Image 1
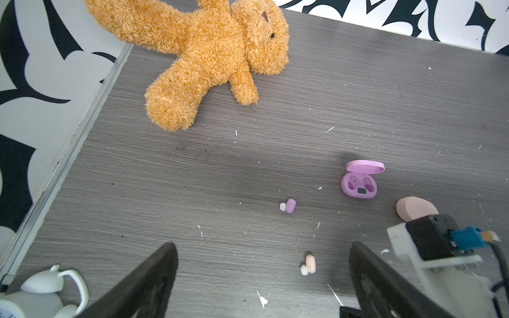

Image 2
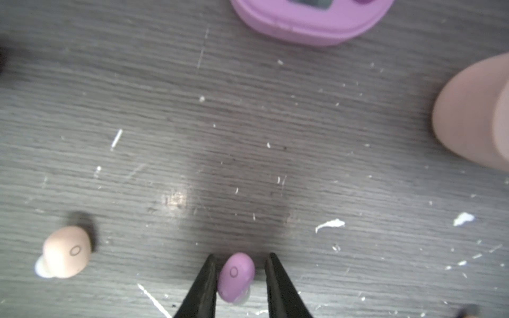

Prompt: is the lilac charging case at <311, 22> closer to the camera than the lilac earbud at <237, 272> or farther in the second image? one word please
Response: closer

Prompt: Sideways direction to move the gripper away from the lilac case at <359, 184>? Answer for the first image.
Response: left

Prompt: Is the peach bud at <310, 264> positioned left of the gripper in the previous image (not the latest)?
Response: nope

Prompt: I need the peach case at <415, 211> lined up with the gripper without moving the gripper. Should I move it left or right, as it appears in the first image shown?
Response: left

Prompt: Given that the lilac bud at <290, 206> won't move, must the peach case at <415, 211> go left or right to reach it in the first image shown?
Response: left

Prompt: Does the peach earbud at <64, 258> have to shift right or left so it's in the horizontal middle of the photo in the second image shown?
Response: right

